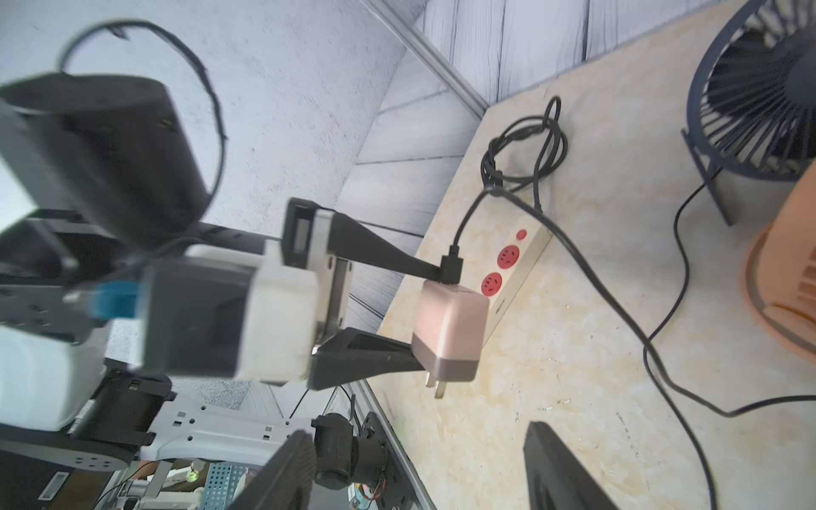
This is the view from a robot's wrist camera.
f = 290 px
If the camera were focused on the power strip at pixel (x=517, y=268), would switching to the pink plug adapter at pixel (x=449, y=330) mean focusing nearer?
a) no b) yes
b)
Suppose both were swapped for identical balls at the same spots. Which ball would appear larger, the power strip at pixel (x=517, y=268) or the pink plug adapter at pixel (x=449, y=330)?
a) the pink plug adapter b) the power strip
a)
